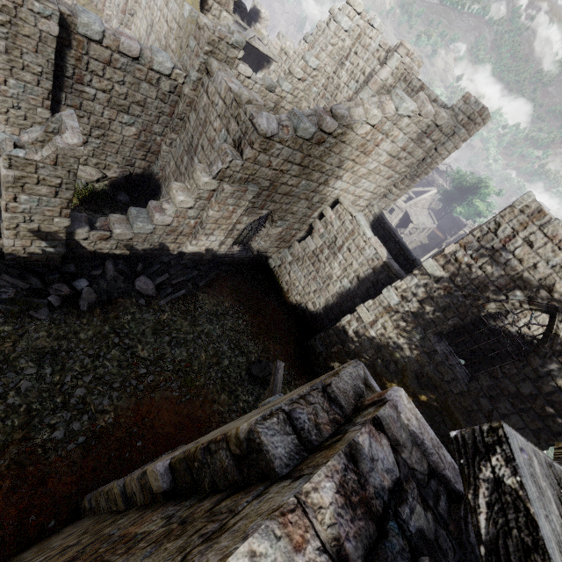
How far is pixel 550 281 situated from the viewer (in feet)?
24.4

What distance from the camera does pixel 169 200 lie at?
9.92 m

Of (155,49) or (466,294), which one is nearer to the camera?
(466,294)

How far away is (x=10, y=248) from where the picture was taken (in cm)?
782

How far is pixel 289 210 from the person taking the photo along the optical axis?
42.2 feet

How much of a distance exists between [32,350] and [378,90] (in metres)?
18.9

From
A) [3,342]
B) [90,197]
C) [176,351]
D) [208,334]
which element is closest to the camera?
[3,342]

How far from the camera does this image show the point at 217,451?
1825 mm

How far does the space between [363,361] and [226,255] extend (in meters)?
7.88

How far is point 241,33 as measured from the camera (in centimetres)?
1806

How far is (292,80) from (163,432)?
19.8 metres

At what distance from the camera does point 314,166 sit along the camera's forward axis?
11.0 meters

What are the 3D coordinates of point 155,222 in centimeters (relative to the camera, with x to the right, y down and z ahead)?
(-435, -203, 976)

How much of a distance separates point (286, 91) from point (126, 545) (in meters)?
21.3

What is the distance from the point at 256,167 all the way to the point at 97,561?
9.78 m

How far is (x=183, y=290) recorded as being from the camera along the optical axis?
459 inches

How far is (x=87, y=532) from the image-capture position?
3.21 meters

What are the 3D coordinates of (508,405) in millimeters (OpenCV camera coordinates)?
(6646, 3624, 8195)

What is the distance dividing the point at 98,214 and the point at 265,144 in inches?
310

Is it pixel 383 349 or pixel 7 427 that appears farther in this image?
pixel 383 349

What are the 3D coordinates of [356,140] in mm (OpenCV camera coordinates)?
(2876, -5366, 10766)

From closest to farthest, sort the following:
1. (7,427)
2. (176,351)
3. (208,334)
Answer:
(7,427)
(176,351)
(208,334)
